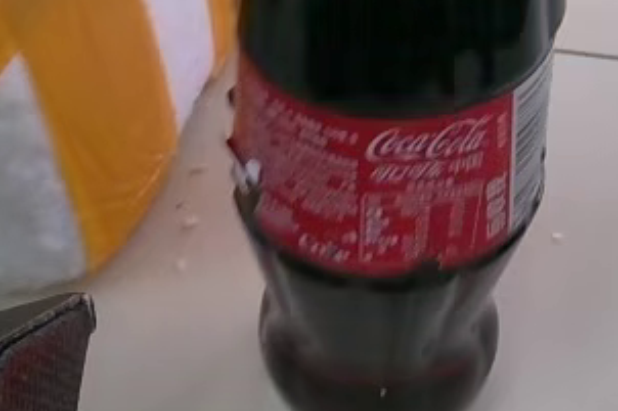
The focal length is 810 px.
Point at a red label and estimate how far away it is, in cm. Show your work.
Location: (373, 197)
Opposite edges: (242, 167), (540, 171)
Size in pixels = sqrt((540 - 242)^2 + (171 - 167)^2) = 298 px
True size ≈ 5.0 cm
Depth = focal length * true size / size in pixels = 810 * 5.0 / 298 = 13.6 cm
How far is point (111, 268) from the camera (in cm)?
23.9
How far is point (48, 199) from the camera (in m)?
0.20
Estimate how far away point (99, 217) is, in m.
0.22
